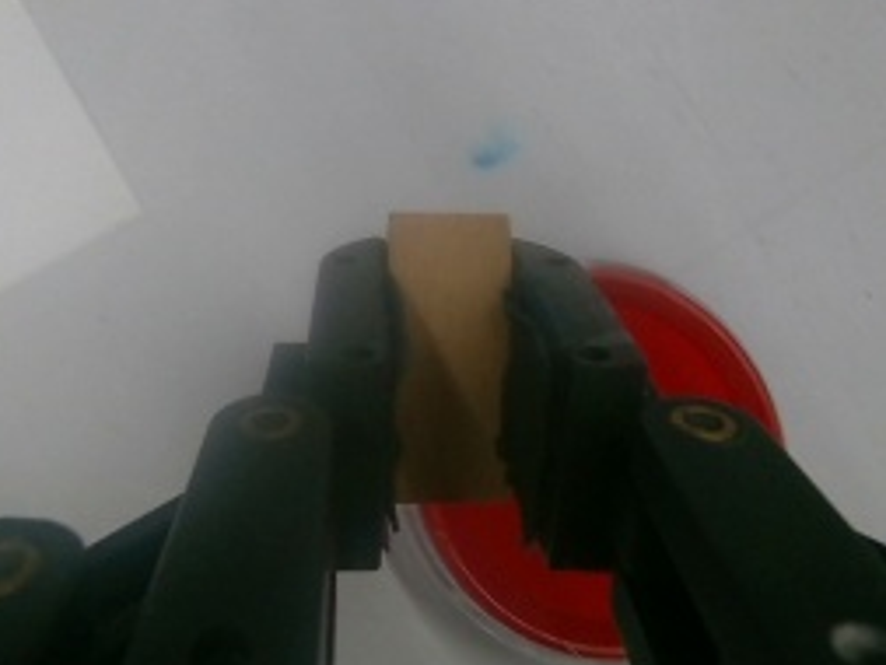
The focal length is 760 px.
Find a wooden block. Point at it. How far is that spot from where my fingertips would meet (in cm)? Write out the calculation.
Where the fingertips would meet: at (440, 327), depth ≈ 11.2 cm
Wooden block: at (446, 246), depth ≈ 10.0 cm
Ahead = object depth − fingertip depth = 10.0 − 11.2 = -1.2 cm
Right of the fingertips ≈ 0.0 cm
Down from the fingertips ≈ -1.1 cm
Total distance = √(ahead² + right² + down²) = √((-1.2)² + 0.0² + (-1.1)²) = 1.6 cm
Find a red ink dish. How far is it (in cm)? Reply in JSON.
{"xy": [537, 607], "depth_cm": 14.1}
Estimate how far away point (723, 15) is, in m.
0.197
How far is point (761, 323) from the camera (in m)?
0.177
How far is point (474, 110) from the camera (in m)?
0.181
